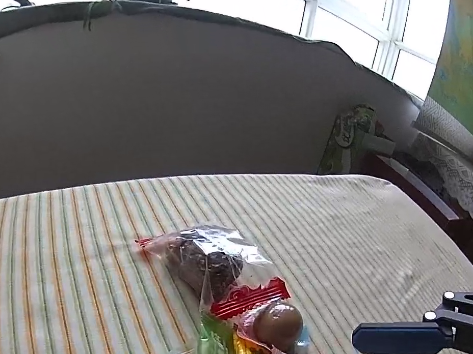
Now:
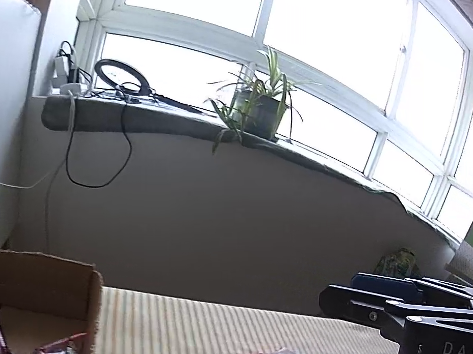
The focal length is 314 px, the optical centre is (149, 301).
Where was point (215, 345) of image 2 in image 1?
[80, 241]
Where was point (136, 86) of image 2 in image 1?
[16, 8]
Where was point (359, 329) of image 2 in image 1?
[324, 183]
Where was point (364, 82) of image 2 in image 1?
out of view
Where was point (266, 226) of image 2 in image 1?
[181, 97]
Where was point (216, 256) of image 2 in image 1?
[130, 146]
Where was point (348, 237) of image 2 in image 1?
[289, 95]
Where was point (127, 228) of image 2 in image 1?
[15, 145]
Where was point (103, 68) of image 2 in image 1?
out of view
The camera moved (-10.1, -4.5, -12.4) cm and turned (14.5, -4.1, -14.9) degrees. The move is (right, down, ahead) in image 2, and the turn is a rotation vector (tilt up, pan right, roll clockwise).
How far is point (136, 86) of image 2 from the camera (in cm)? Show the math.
Match in image 1: (16, 8)
Lens distortion: too large to triangulate
Depth: about 104.9 cm
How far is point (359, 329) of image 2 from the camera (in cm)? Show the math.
Match in image 1: (324, 183)
Lens distortion: too large to triangulate
Depth: about 42.6 cm
